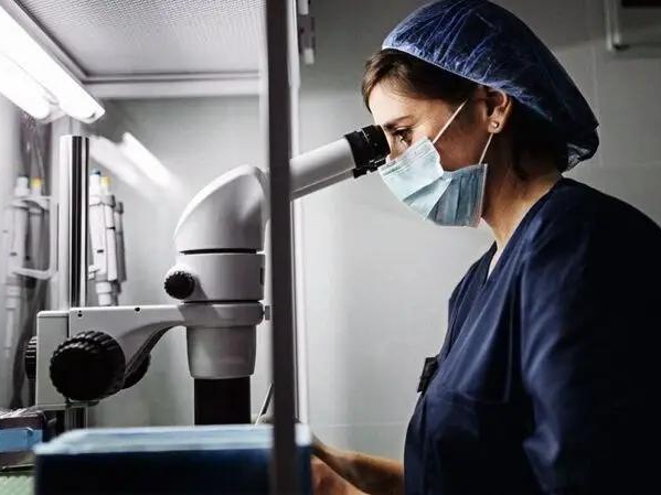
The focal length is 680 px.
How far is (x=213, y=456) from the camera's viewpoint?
49cm

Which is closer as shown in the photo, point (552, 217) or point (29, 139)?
point (552, 217)

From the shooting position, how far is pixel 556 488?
0.77m

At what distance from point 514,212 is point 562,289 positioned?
0.27 meters

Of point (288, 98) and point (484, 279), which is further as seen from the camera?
point (484, 279)

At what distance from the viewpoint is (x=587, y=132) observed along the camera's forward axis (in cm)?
107

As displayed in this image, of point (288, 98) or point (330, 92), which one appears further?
point (330, 92)

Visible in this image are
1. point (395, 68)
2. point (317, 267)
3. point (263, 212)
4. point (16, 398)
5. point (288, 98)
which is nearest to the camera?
point (288, 98)

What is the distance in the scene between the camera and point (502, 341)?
2.89 feet

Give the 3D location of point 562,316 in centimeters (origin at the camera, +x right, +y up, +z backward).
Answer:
(27, -8, -79)

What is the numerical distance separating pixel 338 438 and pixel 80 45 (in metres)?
1.12

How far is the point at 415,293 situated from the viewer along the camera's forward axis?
1.80 meters

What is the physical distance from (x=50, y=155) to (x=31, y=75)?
340 mm

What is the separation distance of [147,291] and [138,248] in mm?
112

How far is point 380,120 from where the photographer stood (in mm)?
1108

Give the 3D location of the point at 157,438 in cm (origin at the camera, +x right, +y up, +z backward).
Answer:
(-14, -15, -54)

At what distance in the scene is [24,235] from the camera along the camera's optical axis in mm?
1390

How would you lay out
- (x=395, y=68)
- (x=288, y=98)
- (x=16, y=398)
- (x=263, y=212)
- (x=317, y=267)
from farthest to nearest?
(x=317, y=267) → (x=16, y=398) → (x=395, y=68) → (x=263, y=212) → (x=288, y=98)

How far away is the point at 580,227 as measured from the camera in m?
0.85

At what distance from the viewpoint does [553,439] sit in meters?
0.77

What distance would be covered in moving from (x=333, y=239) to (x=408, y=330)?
0.31 metres

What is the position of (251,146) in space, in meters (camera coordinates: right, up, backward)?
(-0.20, 0.25, -1.69)

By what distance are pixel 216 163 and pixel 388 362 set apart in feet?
2.23
